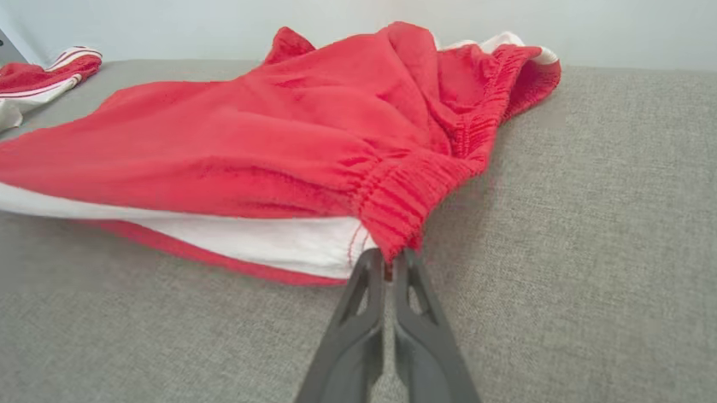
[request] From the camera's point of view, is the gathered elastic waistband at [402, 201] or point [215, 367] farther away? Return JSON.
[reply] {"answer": "point [215, 367]"}
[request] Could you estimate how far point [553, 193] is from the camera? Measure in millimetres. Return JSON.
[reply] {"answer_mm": 163}
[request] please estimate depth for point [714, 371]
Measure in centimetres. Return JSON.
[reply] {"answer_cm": 10.2}
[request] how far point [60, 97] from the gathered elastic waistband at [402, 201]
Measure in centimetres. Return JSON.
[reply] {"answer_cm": 42.7}
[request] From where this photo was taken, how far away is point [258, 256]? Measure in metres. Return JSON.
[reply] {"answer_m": 0.150}
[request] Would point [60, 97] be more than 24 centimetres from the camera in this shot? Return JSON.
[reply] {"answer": true}
